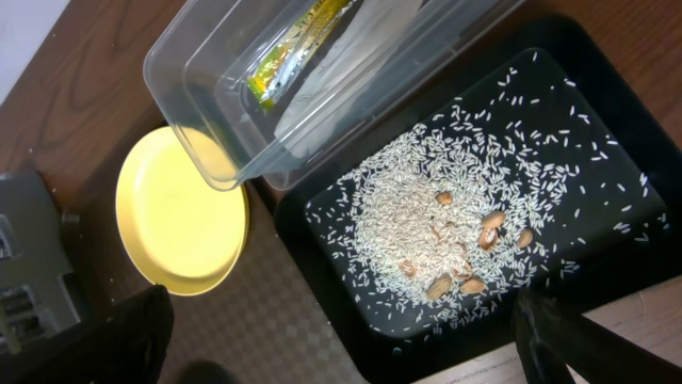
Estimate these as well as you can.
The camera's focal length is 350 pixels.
> Horizontal direction for moving the yellow plate near <183, 220> to the black tray near <626, 267>? (left/right)
Right
> Seen from the camera, does the yellow plate near <183, 220> have to move closer or farther to get over to the black tray near <626, 267>?
Closer
